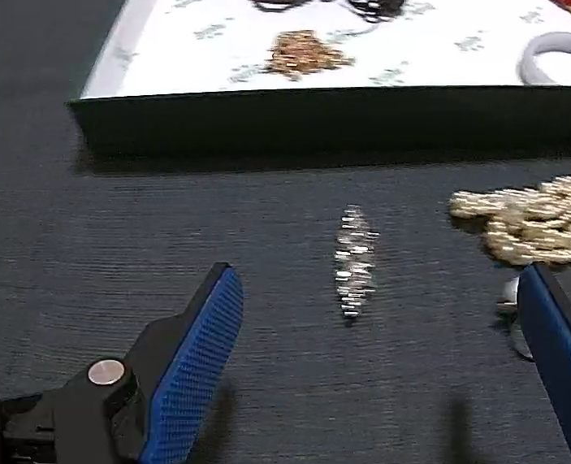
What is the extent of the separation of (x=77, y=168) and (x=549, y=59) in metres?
0.256

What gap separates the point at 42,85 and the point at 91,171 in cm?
8.4

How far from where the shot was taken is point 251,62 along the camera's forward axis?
0.252 metres

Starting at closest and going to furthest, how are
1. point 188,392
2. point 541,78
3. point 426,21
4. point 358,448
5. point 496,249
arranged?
point 188,392, point 358,448, point 496,249, point 541,78, point 426,21

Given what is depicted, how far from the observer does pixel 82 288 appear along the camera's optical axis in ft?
0.613

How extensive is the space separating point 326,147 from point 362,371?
3.87 inches

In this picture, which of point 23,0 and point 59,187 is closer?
point 59,187

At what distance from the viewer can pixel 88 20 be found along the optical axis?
0.296 meters

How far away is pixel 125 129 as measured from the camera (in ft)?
0.677

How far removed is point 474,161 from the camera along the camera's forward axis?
20.7cm

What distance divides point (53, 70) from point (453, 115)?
0.227 m

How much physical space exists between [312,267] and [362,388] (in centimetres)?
4.9

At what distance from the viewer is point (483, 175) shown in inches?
7.96

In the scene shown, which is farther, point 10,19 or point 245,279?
point 10,19

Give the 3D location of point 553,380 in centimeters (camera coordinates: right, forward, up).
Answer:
(5.2, 8.7, -3.2)

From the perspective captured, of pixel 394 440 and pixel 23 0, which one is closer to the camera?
pixel 394 440

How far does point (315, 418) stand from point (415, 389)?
0.034m

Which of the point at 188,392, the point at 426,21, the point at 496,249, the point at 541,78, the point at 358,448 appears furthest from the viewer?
the point at 426,21

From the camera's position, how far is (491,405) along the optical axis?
0.150 meters

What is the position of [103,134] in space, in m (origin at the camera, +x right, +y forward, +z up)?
(-0.082, 0.209, 0.040)

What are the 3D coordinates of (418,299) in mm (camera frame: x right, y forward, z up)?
(47, 175, -25)

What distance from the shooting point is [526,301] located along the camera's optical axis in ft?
0.351

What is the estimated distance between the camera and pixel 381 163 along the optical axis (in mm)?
210
